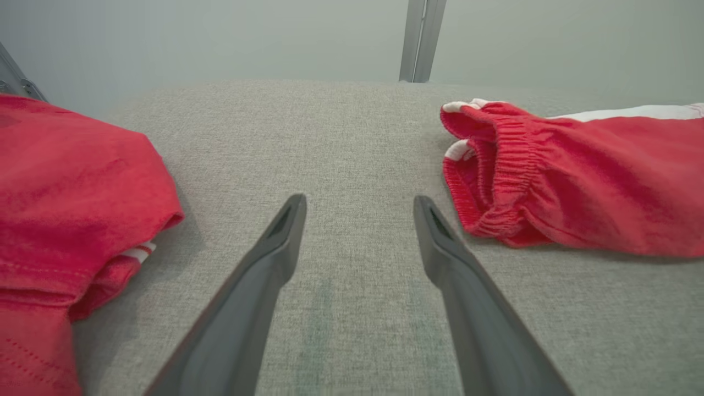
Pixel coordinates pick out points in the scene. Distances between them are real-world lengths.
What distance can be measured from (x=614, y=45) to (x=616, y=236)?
28.35 inches

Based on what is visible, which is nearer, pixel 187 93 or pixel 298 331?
pixel 298 331

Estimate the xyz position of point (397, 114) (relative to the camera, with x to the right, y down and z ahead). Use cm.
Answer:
(4.5, -7.5, 26.8)

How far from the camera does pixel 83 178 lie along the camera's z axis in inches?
4.97

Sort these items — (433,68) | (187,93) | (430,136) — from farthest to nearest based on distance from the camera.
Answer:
(433,68)
(187,93)
(430,136)

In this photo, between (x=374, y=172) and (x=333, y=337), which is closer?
(x=333, y=337)

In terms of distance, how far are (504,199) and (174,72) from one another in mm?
780

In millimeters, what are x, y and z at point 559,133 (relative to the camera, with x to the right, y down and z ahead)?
(107, -29, 137)

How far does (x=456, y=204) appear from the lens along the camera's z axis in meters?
0.174

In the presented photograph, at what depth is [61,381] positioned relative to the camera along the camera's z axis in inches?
3.86

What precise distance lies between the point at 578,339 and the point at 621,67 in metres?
0.795

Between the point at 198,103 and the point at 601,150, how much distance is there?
340 millimetres

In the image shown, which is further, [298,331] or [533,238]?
[533,238]

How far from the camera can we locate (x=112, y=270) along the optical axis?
128mm

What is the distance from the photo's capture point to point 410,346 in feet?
0.415

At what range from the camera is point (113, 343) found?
125 mm

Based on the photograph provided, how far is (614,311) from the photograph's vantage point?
0.136 meters

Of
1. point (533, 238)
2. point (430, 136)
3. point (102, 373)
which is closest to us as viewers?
point (102, 373)

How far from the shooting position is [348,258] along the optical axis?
6.13 inches

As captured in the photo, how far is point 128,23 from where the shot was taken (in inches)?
22.43

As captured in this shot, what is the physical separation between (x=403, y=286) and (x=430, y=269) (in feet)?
0.208

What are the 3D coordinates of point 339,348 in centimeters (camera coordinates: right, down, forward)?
(-0.6, 7.5, 12.5)

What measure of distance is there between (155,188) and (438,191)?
0.175 m
